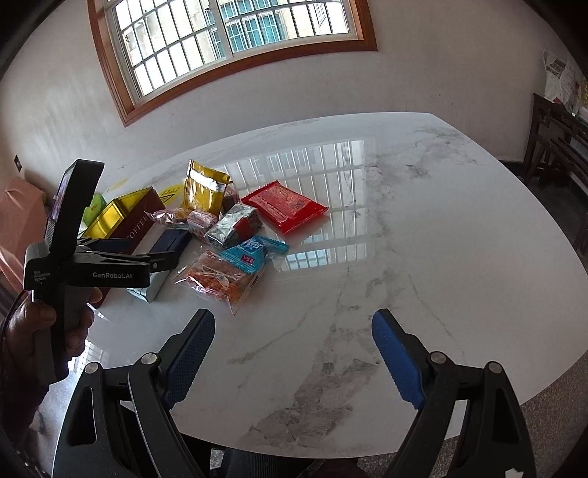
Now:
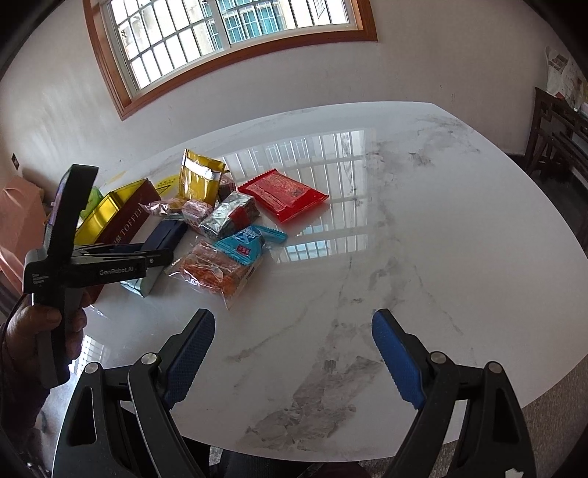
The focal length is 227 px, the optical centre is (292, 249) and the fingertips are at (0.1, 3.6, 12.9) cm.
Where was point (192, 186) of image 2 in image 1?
[197, 197]
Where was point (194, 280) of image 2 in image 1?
[200, 287]
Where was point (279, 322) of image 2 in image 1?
[280, 327]
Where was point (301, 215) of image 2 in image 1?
[302, 227]
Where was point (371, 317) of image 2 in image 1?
[370, 319]
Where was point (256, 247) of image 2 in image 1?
[260, 256]
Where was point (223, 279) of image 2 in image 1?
[228, 287]
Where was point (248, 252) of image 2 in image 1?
[252, 261]
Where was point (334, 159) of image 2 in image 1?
[335, 168]
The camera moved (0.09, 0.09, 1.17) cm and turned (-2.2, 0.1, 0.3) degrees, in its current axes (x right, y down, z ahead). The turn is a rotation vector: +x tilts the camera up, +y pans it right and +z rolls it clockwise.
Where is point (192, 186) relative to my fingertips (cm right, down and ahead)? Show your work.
In image 1: (197, 197)
Lens distortion: too large to triangulate
Depth ≈ 27.3 cm
Right of the camera ≈ -13.3 cm
Down from the camera ≈ -8.4 cm
Offset = (right, down, depth) − fingertips = (-13.3, -8.4, 27.3) − (0.1, 3.6, 12.9) = (-13.4, -12.0, 14.4) cm
Between the fingers? no
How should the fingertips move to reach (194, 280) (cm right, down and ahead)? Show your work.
In image 1: (200, 287)
Lens distortion: small
With the camera's turn undone = (200, 287) rotated by (2.2, -0.1, -0.3) degrees = (200, 279)
Parallax in x = 200 − 194 = 6 px, too small to triangulate
Depth ≈ 19.5 cm
Right of the camera ≈ -9.0 cm
Down from the camera ≈ 2.8 cm
Offset = (right, down, depth) − fingertips = (-9.0, 2.8, 19.5) − (0.1, 3.6, 12.9) = (-9.1, -0.8, 6.6) cm
Between the fingers? no
